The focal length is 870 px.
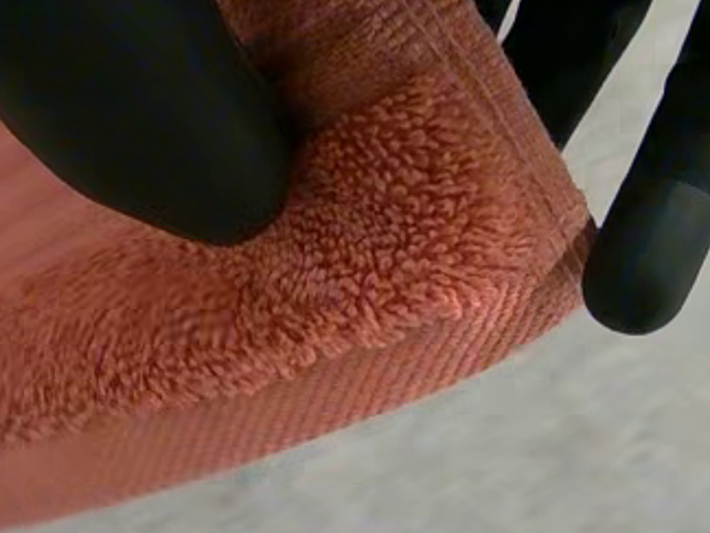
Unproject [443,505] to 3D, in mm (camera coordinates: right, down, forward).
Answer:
(72, 194, 695)

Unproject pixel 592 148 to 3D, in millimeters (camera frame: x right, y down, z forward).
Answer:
(183, -91, 666)

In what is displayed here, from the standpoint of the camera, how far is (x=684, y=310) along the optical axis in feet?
2.351

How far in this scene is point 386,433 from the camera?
2.200ft

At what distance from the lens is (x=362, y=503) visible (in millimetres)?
677

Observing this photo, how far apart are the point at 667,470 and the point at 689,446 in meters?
0.029

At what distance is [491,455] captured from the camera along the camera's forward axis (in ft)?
2.286

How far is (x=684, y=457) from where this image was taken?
0.743m

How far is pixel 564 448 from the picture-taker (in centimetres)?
71.3

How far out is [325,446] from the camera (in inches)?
25.96

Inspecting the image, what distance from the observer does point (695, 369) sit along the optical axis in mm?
728

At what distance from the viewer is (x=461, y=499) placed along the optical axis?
697 mm

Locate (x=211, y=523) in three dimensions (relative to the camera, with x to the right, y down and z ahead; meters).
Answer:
(-0.109, 0.195, 0.650)
